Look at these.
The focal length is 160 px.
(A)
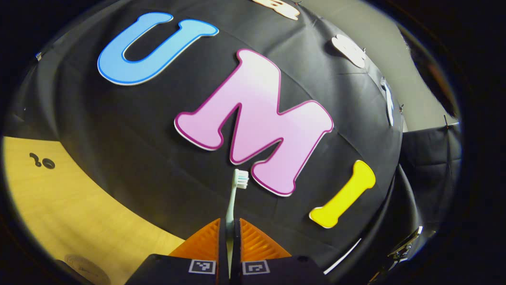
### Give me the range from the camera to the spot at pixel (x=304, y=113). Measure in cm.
40.2 cm.

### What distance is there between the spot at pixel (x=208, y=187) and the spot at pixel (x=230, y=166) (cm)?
7.9 cm.

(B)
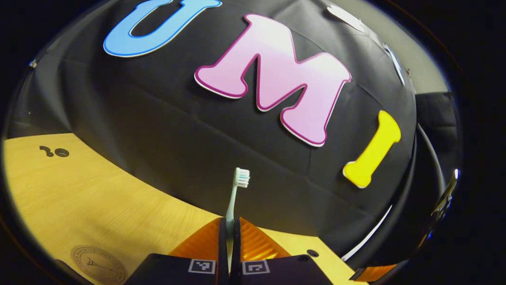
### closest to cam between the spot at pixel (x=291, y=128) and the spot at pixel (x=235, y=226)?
The spot at pixel (x=235, y=226).

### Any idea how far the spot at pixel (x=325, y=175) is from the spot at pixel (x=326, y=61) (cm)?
37.3 cm.

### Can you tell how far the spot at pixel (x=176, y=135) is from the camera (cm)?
31.8 cm.

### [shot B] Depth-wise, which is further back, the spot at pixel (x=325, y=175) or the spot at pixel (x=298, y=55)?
The spot at pixel (x=325, y=175).

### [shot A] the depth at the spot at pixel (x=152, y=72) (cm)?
27.4 cm.

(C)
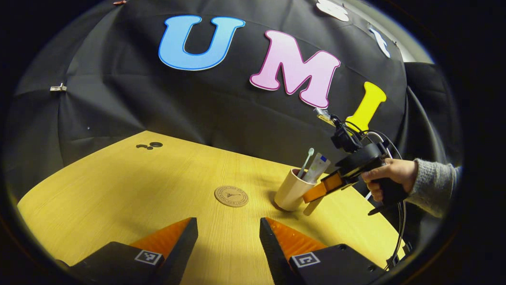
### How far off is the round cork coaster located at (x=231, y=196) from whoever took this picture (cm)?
36.0 cm.

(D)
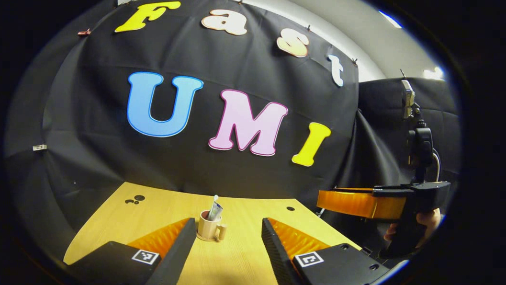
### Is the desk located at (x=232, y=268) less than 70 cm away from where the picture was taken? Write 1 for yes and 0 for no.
1

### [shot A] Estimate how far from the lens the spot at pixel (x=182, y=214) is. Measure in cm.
32.6 cm.

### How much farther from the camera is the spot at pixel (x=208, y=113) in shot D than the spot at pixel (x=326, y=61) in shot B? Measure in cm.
29.7 cm.

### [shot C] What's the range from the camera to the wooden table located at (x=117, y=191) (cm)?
21.2 cm.

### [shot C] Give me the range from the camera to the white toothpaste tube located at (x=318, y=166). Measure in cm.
33.9 cm.

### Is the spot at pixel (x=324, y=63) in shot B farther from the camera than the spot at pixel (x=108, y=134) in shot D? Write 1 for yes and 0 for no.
0

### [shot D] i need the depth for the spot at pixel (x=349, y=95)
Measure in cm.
91.6 cm.

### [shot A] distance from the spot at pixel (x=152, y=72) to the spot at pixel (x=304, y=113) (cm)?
40.9 cm.

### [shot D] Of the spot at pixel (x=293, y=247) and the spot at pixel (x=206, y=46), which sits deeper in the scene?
The spot at pixel (x=206, y=46).

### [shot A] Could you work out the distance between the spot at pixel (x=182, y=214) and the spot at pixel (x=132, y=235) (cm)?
16.9 cm.

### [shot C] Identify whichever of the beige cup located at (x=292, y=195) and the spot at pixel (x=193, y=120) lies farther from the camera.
The spot at pixel (x=193, y=120).

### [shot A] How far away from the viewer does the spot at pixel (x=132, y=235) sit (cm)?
23.0 cm.

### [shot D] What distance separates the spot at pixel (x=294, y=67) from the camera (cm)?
73.0 cm.

